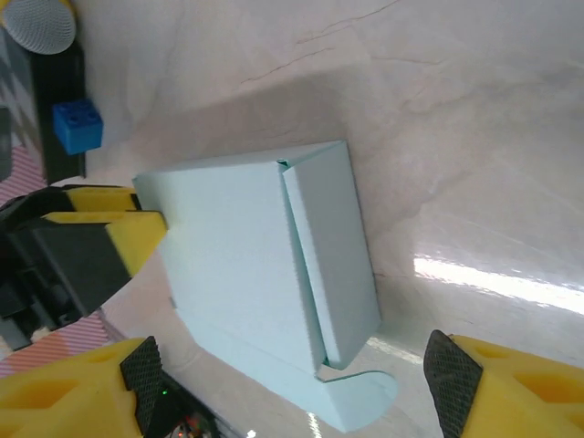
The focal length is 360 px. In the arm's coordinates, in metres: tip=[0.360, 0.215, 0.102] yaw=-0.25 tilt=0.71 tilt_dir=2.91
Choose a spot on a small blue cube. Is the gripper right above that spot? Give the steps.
Small blue cube: pixel (78, 125)
Where the gripper would land: (430, 227)
Error right in the picture ~ -0.324 m
Error up in the picture ~ 0.005 m
Picture right, in the arm's axes = (cos(yaw), sin(yaw)) = (cos(-0.25), sin(-0.25)) = (0.969, -0.247)
Picture up, in the arm's axes = (-sin(yaw), cos(yaw)) = (0.247, 0.969)
Move = error right * picture right + error up * picture up = -0.324 * (0.969, -0.247) + 0.005 * (0.247, 0.969) = (-0.313, 0.085) m
Target = tip + move = (0.360, 0.215) + (-0.313, 0.085) = (0.047, 0.300) m
Length of the move = sqrt((-0.313)**2 + 0.085**2) = 0.324 m
Lined up (within 0.02 m)? 0.324 >= 0.02, so no
